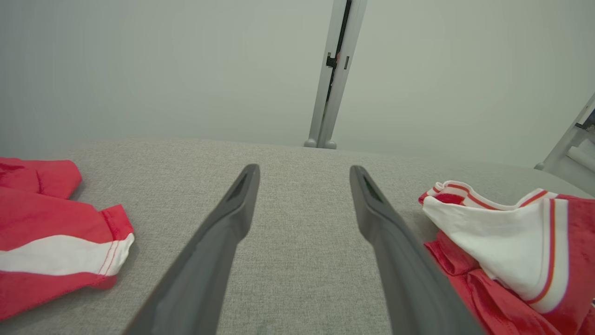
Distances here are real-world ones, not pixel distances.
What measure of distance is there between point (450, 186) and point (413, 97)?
54.4cm

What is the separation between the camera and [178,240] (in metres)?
0.213

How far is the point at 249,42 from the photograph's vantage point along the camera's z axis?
22.67 inches

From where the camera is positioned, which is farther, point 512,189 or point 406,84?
point 406,84

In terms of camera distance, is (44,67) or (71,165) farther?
(44,67)

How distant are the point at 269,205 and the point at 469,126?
2.730 feet

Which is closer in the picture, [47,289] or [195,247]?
[195,247]

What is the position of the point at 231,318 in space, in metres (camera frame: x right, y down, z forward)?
(-0.049, 0.119, 0.166)

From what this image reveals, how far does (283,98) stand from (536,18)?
0.764m

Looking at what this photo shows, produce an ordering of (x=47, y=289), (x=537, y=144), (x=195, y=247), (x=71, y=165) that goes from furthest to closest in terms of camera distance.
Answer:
(x=537, y=144), (x=71, y=165), (x=47, y=289), (x=195, y=247)

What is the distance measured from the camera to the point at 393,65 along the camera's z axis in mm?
643

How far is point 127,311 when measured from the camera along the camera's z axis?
16.0cm

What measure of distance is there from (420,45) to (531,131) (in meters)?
0.613

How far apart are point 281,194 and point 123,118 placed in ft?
2.037

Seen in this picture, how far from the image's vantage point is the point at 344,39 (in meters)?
0.597

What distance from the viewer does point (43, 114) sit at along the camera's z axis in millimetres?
611

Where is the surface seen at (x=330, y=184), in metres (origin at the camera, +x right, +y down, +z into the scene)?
(0.048, 0.036, 0.319)

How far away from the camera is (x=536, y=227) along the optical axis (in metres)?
0.189

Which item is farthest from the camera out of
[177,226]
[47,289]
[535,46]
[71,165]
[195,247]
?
[535,46]

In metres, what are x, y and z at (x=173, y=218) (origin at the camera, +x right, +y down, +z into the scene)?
(-0.128, 0.062, 0.234)

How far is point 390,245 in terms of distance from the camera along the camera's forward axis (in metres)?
0.067

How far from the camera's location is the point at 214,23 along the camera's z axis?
54.7 centimetres

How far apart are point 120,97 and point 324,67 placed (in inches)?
22.39
